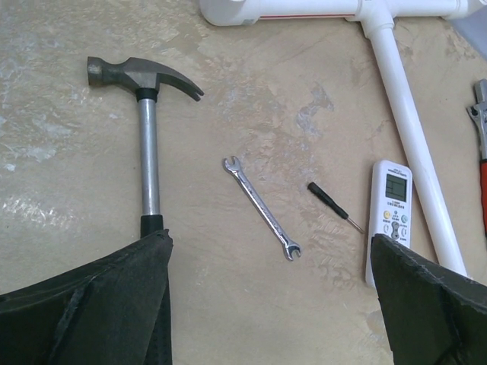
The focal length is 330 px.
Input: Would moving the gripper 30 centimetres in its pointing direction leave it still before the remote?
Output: nope
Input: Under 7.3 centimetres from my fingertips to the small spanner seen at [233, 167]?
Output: nope
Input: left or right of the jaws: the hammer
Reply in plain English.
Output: It's left for the hammer.
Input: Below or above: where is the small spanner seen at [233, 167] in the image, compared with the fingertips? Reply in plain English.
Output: In the image, the small spanner seen at [233, 167] is above the fingertips.
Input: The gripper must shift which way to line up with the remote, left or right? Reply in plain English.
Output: The answer is right.
